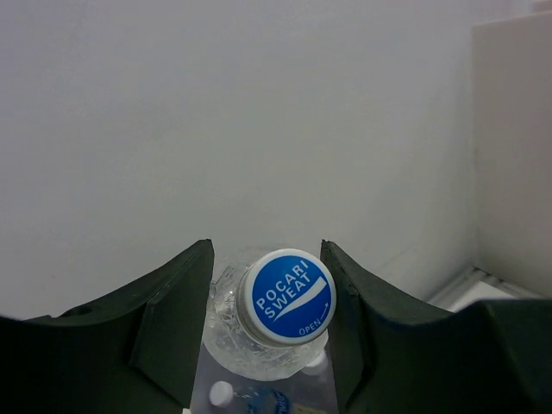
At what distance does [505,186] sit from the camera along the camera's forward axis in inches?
28.27

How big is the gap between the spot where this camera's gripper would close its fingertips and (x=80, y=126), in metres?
0.323

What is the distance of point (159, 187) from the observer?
429 millimetres

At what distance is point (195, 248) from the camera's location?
133 millimetres

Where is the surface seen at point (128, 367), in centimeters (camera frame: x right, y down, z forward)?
(-3.1, 3.3, 6.9)

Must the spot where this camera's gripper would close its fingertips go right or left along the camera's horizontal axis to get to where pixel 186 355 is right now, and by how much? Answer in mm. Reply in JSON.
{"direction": "left", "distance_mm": 24}

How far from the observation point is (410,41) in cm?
57.3

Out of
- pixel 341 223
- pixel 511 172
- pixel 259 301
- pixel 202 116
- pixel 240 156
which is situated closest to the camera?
pixel 259 301

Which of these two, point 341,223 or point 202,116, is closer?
point 202,116

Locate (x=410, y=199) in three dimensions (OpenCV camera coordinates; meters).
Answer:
(0.264, -0.016, 0.681)

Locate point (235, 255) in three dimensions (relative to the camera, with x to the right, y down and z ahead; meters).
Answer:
(-0.066, 0.073, 0.513)

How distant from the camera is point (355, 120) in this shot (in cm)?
55.9

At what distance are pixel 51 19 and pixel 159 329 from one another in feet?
1.254

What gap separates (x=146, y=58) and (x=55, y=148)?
141 mm

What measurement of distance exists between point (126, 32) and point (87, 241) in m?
0.245

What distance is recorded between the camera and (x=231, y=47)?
16.83 inches

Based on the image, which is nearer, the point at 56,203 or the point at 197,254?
the point at 197,254

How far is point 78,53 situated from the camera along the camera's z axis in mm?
349

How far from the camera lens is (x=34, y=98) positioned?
342 mm

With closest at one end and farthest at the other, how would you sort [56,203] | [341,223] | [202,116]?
1. [56,203]
2. [202,116]
3. [341,223]

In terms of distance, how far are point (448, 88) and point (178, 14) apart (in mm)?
515

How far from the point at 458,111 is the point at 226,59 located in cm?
50.0

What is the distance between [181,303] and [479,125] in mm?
770

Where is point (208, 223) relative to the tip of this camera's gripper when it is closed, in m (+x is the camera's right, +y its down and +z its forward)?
(-0.093, 0.005, 0.328)

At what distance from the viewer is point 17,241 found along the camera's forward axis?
368 mm

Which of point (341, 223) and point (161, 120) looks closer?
point (161, 120)

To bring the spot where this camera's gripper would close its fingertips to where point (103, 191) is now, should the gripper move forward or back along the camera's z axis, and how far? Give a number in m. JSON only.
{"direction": "forward", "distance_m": 0.248}
